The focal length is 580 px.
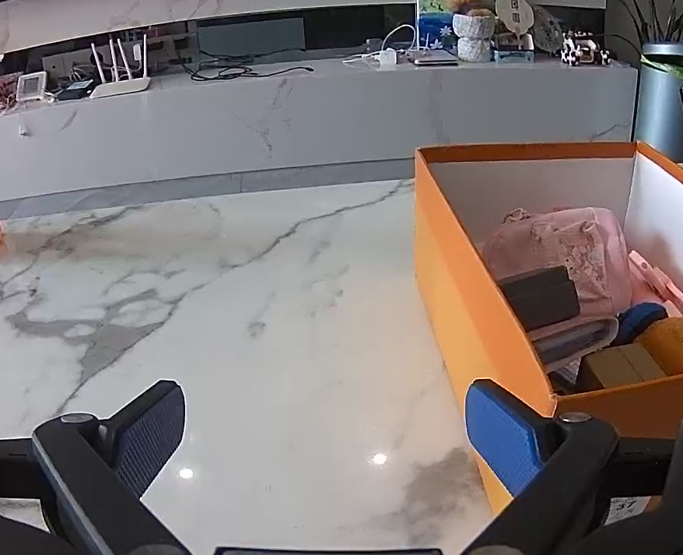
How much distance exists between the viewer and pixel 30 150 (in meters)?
1.722

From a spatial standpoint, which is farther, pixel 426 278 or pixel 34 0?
pixel 34 0

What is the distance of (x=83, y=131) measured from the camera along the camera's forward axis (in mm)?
1717

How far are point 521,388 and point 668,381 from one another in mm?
66

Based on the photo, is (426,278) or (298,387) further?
(426,278)

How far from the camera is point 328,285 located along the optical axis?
0.508 meters

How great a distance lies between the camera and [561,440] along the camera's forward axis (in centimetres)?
10.3

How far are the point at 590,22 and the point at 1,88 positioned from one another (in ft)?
7.396

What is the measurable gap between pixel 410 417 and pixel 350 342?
0.090 metres

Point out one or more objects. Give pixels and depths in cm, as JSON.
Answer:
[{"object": "marble bench", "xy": [249, 293], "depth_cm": 50.3}]

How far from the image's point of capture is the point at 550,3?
1.886 meters

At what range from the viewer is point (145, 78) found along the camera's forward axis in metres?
1.793

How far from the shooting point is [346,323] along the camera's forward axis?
0.461 meters

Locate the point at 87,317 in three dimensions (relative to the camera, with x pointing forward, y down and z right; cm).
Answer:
(47.6, 3.7, -22.2)

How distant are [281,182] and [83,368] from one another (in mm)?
1406

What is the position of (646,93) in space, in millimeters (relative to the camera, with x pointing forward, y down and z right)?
(1676, -601, 1021)

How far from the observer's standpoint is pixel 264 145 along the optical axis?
181.5 centimetres

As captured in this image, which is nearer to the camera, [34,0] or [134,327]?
[134,327]
